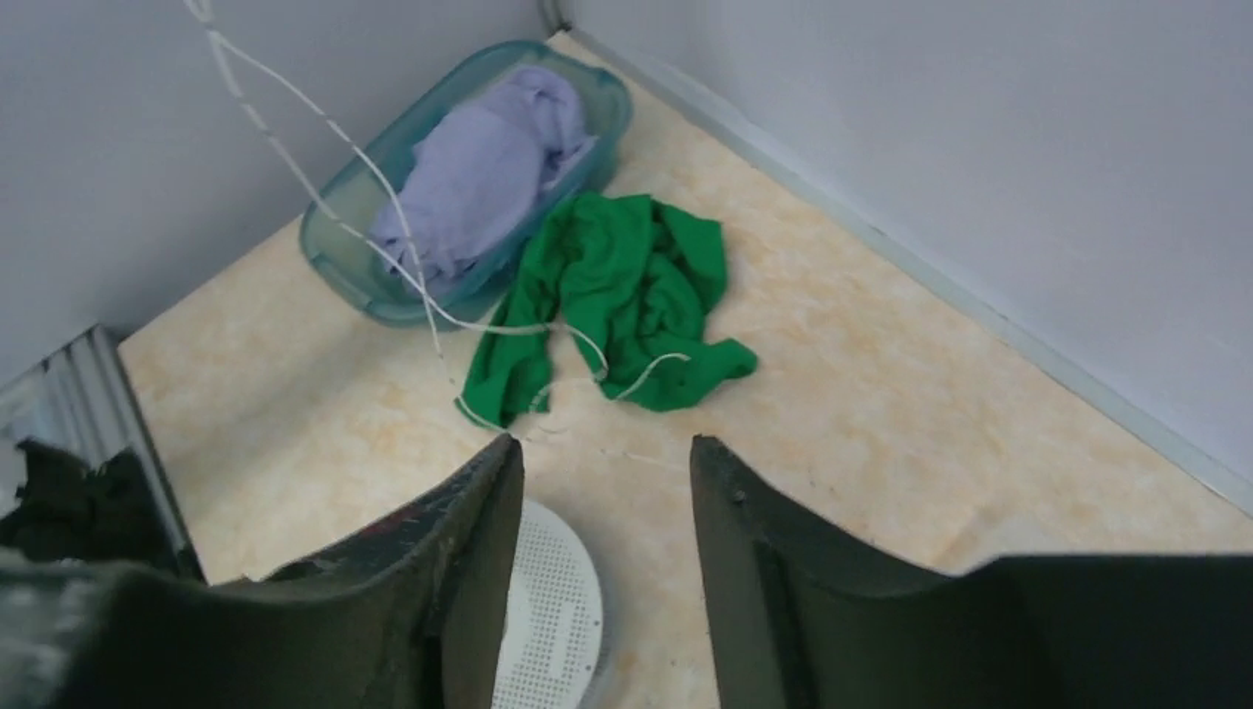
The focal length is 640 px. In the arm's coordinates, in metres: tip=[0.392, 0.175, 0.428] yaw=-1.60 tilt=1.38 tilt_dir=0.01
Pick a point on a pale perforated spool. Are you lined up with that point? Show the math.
Pale perforated spool: pixel (554, 621)
Going straight down, the gripper lands at: (705, 637)
Gap right in the image ≈ -0.106 m
Gap up in the image ≈ 0.006 m
Image right, in the arm's axes = (cos(yaw), sin(yaw)) = (cos(-1.60), sin(-1.60)) = (-0.029, -1.000)
Image up, in the arm's axes = (-sin(yaw), cos(yaw)) = (1.000, -0.029)
Move = gap right × image right + gap up × image up = -0.106 × (-0.029, -1.000) + 0.006 × (1.000, -0.029) = (0.009, 0.106) m
Goal = tip + move = (0.392, 0.175) + (0.009, 0.106) = (0.401, 0.281) m
Distance to move = √(0.009² + 0.106²) = 0.106 m
Lined up (within 0.02 m)? 0.106 ≥ 0.02, so no
